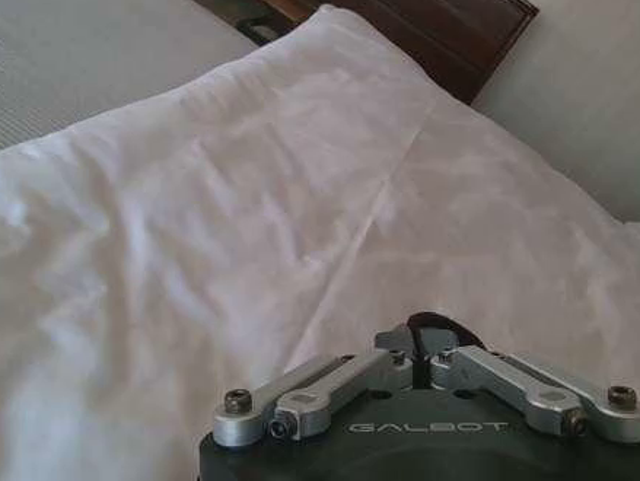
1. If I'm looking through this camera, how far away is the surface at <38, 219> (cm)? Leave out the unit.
43
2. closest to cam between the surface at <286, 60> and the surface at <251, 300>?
surface at <251, 300>
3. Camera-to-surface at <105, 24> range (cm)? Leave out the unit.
110
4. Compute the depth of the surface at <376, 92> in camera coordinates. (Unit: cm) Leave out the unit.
106
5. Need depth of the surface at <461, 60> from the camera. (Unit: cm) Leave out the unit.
273
